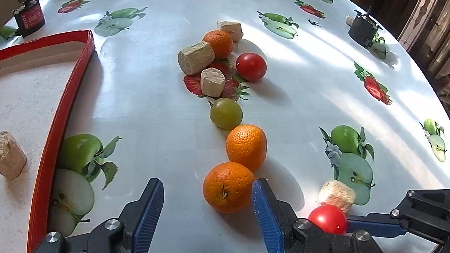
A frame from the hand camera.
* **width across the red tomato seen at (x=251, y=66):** 3.3 centimeters.
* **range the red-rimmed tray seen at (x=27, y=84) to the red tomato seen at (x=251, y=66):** 27.4 centimeters.
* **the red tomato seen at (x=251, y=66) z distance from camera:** 20.9 centimeters.
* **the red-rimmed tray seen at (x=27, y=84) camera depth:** 19.3 centimeters.
